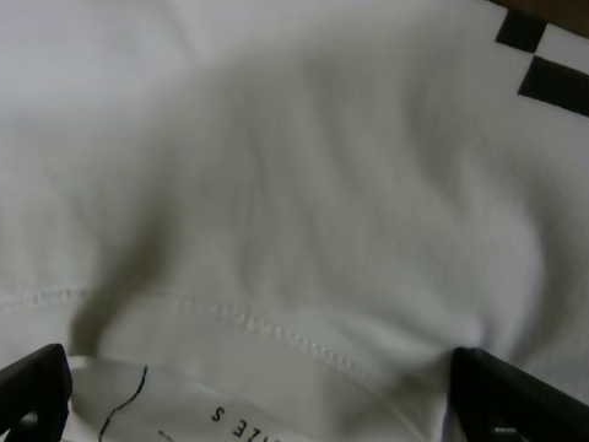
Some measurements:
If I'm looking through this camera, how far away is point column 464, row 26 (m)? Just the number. 0.102
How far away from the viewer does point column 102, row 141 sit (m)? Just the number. 0.113
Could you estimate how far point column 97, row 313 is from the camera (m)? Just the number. 0.111
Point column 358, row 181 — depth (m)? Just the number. 0.104
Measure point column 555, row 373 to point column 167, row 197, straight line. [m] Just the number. 0.110
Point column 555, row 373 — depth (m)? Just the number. 0.101
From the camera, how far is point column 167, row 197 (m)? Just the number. 0.111
